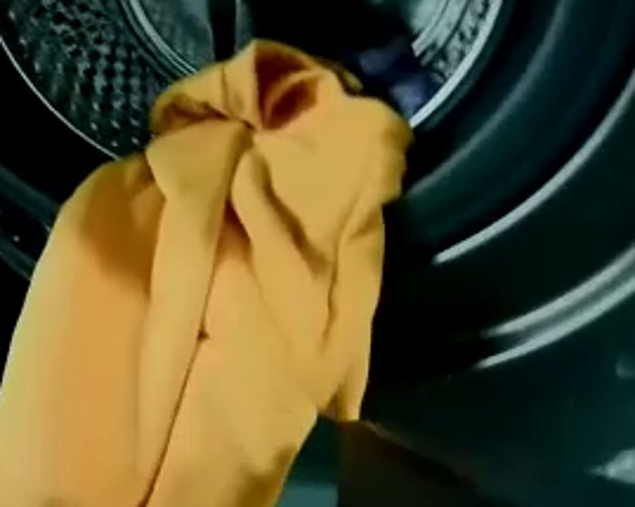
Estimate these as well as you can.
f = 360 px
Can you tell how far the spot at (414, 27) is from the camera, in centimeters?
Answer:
Approx. 49.0 centimeters
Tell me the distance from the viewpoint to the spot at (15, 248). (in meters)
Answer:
Approx. 0.214 meters
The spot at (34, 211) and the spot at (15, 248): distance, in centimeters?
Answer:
Approx. 6.0 centimeters
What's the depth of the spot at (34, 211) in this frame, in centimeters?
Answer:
Approx. 19.0 centimeters
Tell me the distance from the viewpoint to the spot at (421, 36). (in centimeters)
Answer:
Approx. 49.7 centimeters
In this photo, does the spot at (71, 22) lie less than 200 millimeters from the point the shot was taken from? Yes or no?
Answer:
No
